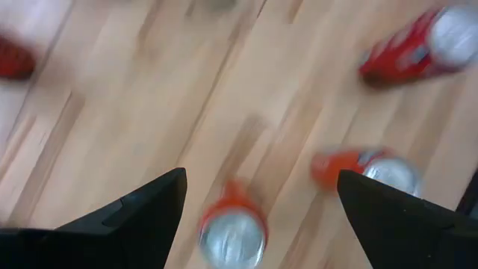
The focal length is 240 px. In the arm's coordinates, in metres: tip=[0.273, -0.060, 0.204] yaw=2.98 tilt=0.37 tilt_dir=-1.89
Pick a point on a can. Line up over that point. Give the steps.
Can: pixel (233, 224)
Spot straight below the gripper: (240, 153)
Offset right in the image: about -0.011 m
Offset up in the image: about -0.052 m
Image right, in the arm's axes = (cos(yaw), sin(yaw)) = (cos(2.98), sin(2.98)) = (-0.987, 0.161)
Image up, in the arm's axes = (-sin(yaw), cos(yaw)) = (-0.161, -0.987)
Move = offset right * image right + offset up * image up = -0.011 * (-0.987, 0.161) + (-0.052) * (-0.161, -0.987) = (0.019, 0.050) m
Goal = tip + move = (0.273, -0.060) + (0.019, 0.050) = (0.292, -0.010) m
Length of the move = sqrt(0.019^2 + 0.050^2) = 0.053 m
Lined up to begin with (within 0.02 m)? 0.053 >= 0.02, so no
